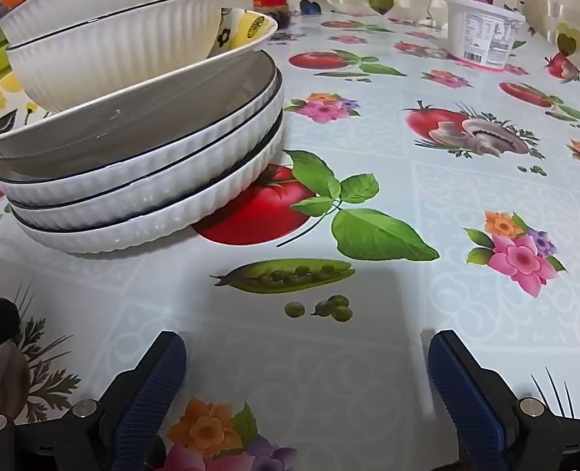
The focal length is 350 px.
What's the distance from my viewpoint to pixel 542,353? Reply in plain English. Looking through the camera, pixel 542,353 is about 4 inches away.
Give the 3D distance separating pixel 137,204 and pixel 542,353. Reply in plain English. Taking depth into account, pixel 137,204 and pixel 542,353 are 7 inches apart.
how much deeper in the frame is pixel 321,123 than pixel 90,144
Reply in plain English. The camera's distance to pixel 321,123 is greater than its distance to pixel 90,144 by 5 inches.
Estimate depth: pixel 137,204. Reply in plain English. The depth of pixel 137,204 is 5 inches.
